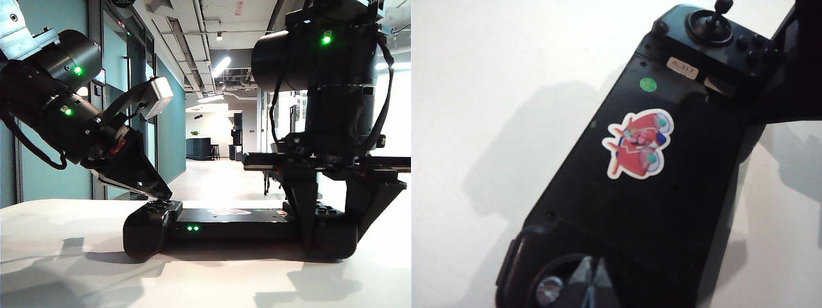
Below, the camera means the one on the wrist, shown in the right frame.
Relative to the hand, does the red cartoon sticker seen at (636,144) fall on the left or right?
right
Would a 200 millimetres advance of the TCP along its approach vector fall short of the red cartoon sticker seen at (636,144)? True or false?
false
